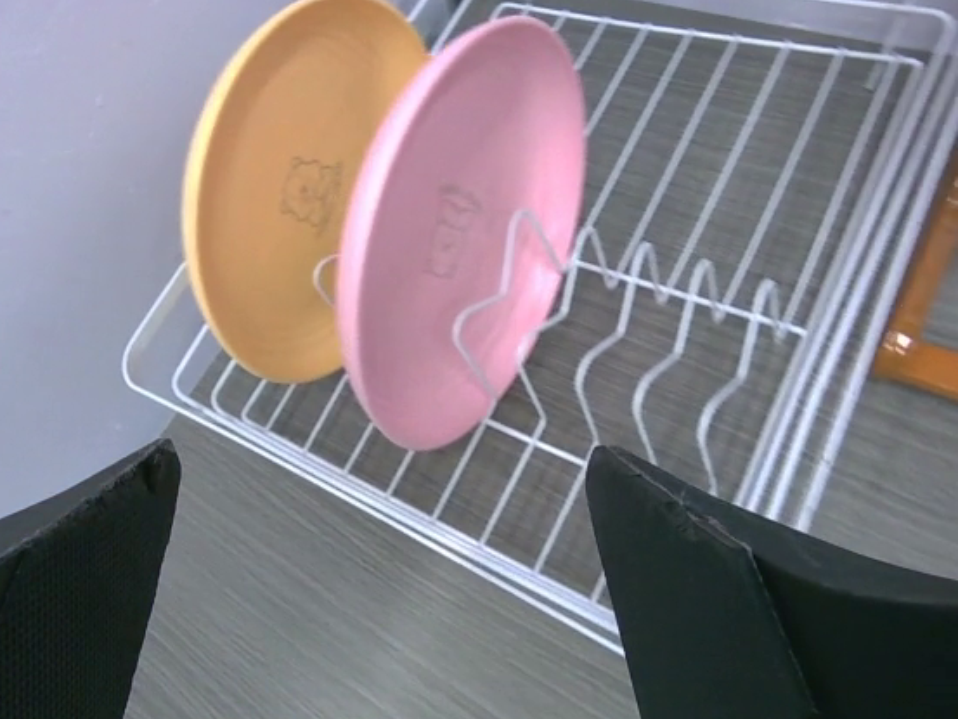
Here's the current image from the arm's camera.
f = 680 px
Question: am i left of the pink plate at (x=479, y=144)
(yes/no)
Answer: Yes

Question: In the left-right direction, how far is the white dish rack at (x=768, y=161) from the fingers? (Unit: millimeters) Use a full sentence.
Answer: To line the gripper up with the white dish rack at (x=768, y=161), it needs to move 223 millimeters right.

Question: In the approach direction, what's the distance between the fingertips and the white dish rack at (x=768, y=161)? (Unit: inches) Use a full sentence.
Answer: The remaining forward travel before the fingers are even with the white dish rack at (x=768, y=161) is 10.8 inches.

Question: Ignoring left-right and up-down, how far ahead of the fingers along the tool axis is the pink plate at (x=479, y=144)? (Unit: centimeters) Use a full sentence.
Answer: The gripper's remaining advance to be level with the pink plate at (x=479, y=144) is 20.4 centimeters.

